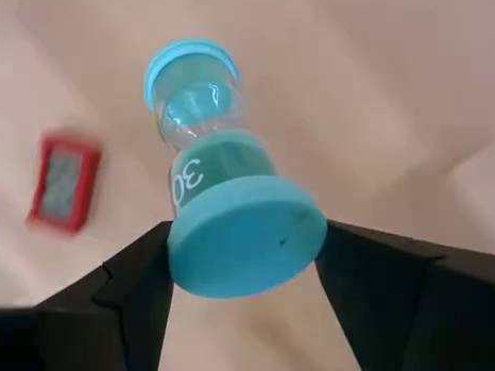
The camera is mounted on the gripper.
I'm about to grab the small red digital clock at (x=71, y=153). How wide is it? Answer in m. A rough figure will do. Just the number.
0.03

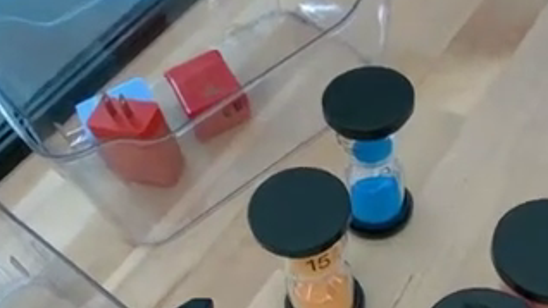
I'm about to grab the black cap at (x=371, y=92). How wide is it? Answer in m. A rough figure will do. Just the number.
0.05

